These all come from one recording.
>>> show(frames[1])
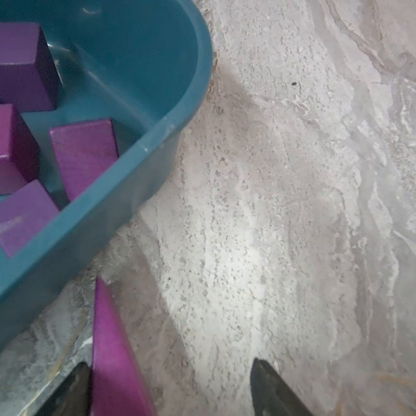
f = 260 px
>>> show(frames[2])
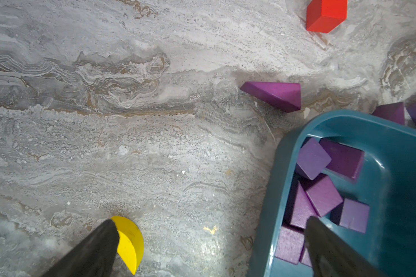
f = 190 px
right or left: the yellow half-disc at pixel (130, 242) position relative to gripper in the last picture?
Left
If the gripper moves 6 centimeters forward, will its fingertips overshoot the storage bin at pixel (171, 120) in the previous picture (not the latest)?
Yep
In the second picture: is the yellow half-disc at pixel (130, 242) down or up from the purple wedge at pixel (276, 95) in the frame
Down
